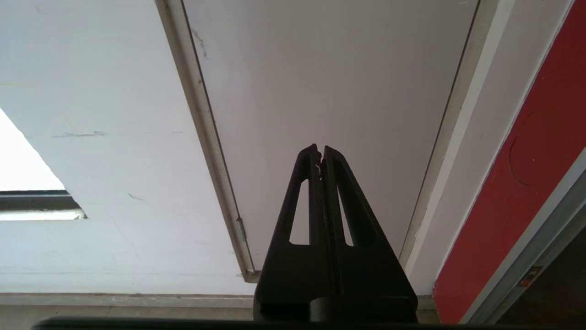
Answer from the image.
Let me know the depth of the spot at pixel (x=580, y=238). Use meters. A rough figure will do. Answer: 0.54 m.
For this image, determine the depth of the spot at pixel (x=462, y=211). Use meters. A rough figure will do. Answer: 0.76 m.
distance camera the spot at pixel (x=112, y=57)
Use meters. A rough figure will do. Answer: 0.54 m.
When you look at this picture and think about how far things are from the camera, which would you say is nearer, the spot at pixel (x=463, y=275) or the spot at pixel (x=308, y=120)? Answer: The spot at pixel (x=308, y=120).
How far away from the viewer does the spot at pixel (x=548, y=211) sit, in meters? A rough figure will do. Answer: 0.50 m.
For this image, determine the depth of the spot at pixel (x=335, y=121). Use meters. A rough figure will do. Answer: 0.65 m.
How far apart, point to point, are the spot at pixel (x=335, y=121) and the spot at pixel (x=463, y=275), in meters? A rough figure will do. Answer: 0.56 m.
